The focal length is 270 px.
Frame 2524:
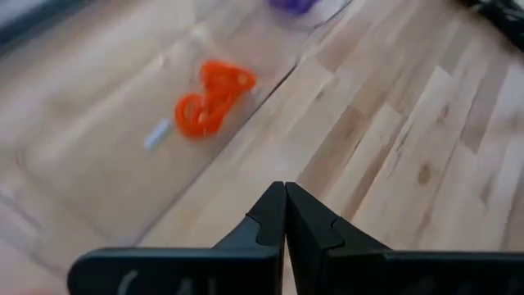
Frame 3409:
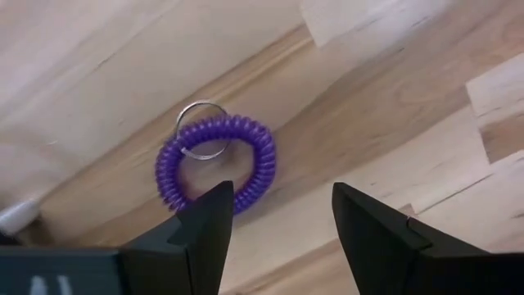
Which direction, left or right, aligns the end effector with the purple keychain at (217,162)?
Left
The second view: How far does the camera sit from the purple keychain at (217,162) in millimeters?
124 mm
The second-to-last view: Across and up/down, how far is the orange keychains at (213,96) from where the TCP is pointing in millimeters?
Left by 71 mm, up by 7 mm
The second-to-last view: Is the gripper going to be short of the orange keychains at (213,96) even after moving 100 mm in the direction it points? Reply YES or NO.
YES
